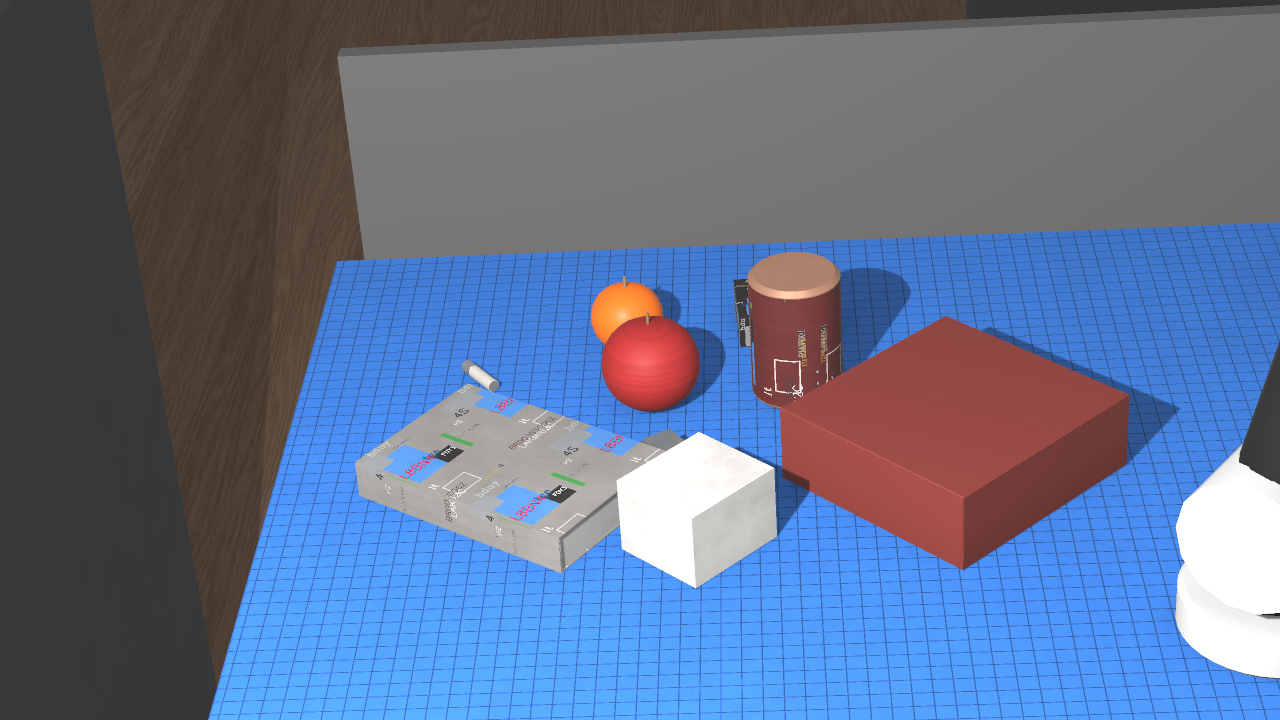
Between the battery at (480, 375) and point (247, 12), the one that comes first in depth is the battery at (480, 375).
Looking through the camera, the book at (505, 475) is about 1.90 metres away.
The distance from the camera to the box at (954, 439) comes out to 1.84 metres.
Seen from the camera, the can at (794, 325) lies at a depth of 1.97 metres.
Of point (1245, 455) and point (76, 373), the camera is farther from point (76, 373).
